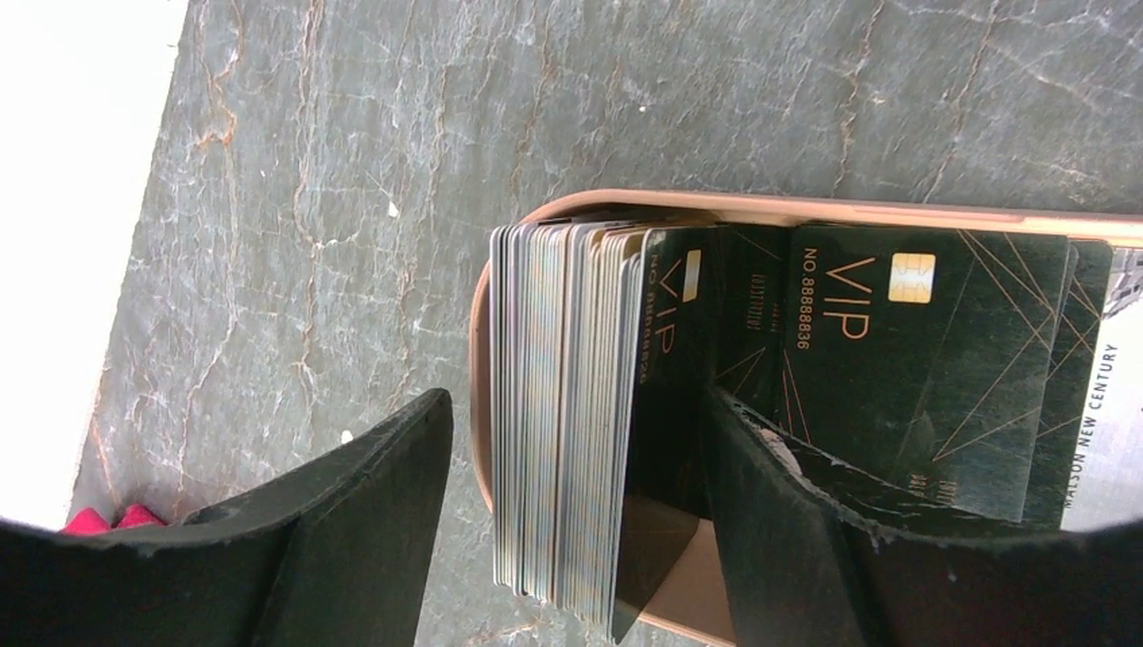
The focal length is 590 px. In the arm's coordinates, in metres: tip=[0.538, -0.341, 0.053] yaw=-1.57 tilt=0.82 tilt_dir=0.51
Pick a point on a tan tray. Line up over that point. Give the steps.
Tan tray: pixel (688, 609)
Where the gripper would land: (573, 398)
Error right in the picture: about 0.034 m
Error up in the picture: about -0.045 m
Picture right, in the arm's axes = (cos(yaw), sin(yaw)) = (cos(-1.57), sin(-1.57)) = (0.001, -1.000)
Picture up, in the arm's axes = (-sin(yaw), cos(yaw)) = (1.000, 0.001)
Move = error right * picture right + error up * picture up = 0.034 * (0.001, -1.000) + (-0.045) * (1.000, 0.001) = (-0.045, -0.034) m
Goal = tip + move = (0.538, -0.341) + (-0.045, -0.034) = (0.493, -0.375) m
Distance to move = sqrt((-0.045)^2 + (-0.034)^2) = 0.056 m
Lined up before moving (within 0.02 m)? 0.056 >= 0.02, so no
